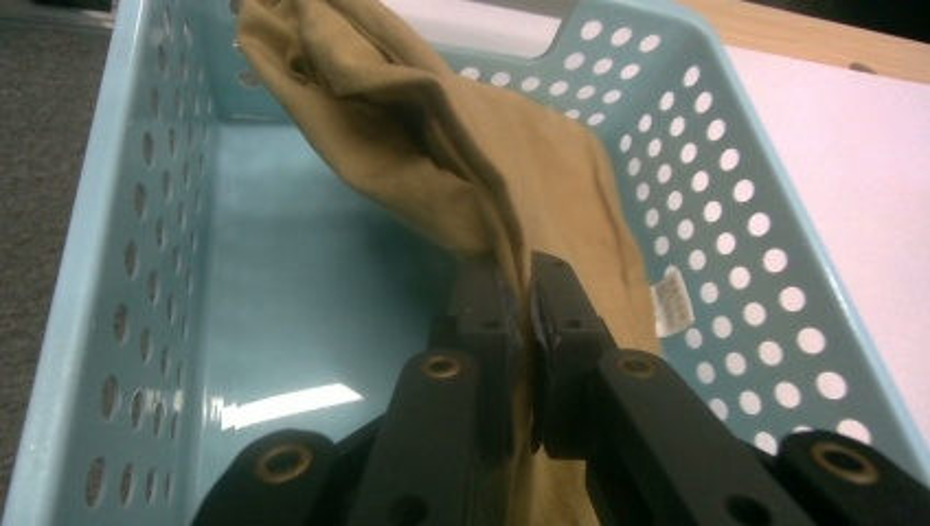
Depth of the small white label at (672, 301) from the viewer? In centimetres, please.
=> It's about 21.5 centimetres away.
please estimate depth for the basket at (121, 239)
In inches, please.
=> Maybe 4.0 inches.
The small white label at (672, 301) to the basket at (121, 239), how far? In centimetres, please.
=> About 20.4 centimetres.
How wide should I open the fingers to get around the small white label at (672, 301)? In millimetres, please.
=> Maybe 16 millimetres.
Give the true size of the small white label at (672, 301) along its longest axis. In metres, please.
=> 0.029 metres or so.
